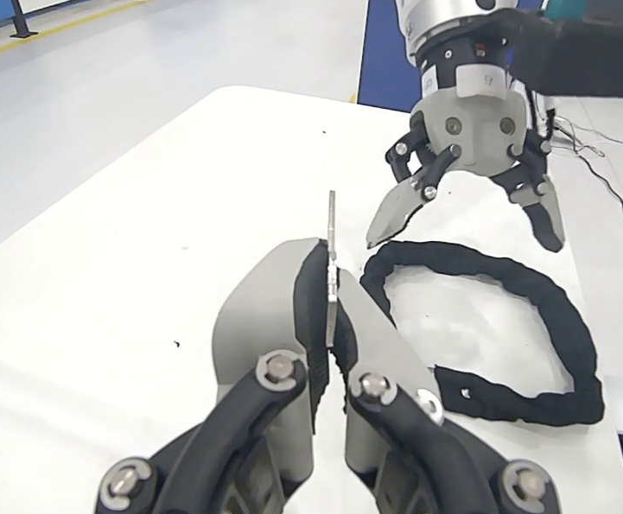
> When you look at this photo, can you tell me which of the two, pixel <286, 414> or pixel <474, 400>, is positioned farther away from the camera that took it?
pixel <474, 400>
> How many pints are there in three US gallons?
There are 24 US pints in three US gallons.
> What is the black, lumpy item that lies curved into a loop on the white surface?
It appears to be a length of thick, black, rope-like material, possibly a fabric-covered cable or a chain lock.
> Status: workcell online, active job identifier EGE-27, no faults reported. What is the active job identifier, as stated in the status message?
EGE-27
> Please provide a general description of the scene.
A gripper in the foreground holds a thin, flat object upright between its fingers above a white table. A second robotic gripper faces it from the far side, and a black, rope-like loop rests on the table at the right. A pale floor with a yellow line is visible in the background.
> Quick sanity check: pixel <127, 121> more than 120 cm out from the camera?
yes
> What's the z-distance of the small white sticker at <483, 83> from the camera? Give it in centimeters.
26.2 cm
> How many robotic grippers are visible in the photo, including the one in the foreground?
Two grippers
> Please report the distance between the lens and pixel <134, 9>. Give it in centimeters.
358.4 cm
